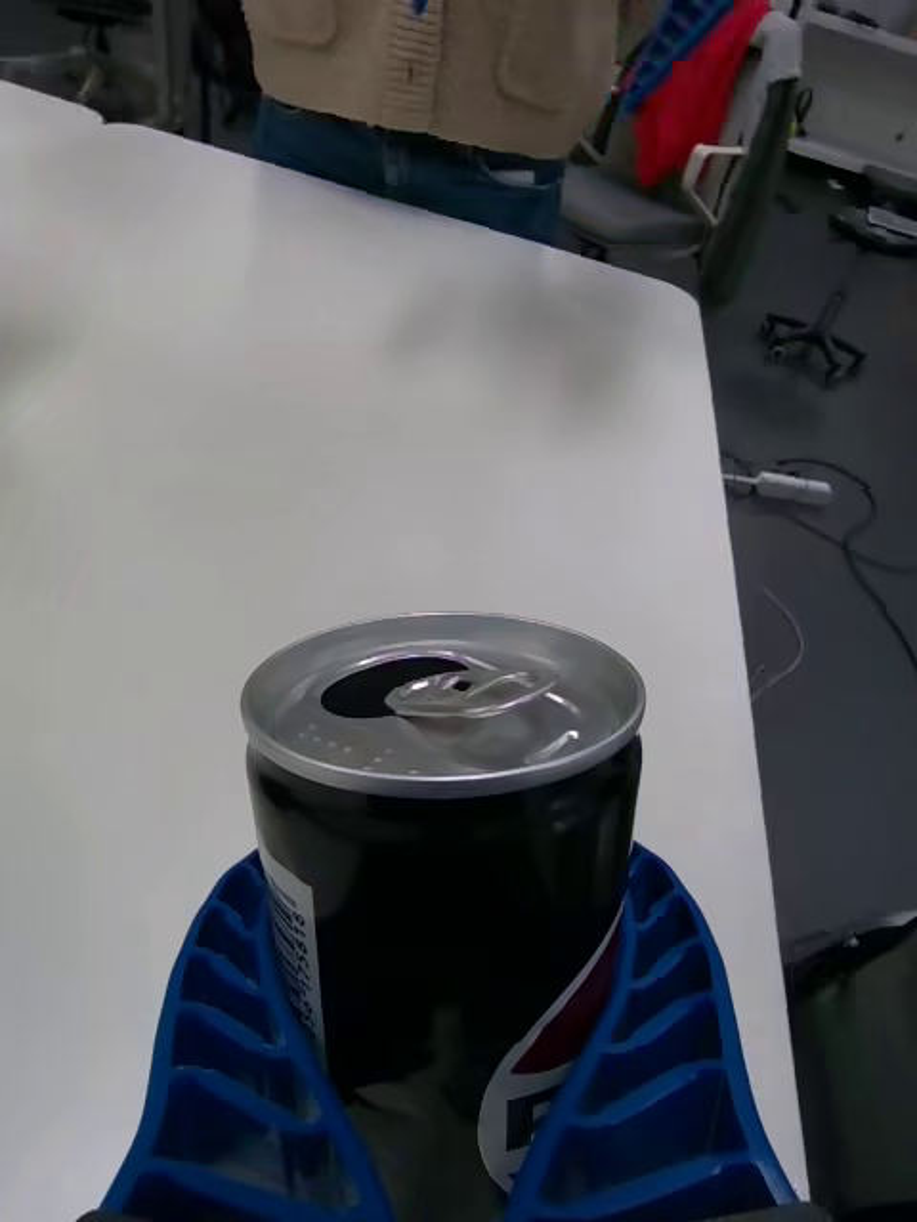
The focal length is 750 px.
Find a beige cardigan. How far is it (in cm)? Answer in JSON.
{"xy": [449, 67], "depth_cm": 63.3}
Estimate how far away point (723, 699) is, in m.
0.353
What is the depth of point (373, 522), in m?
0.390
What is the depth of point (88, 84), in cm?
295.9
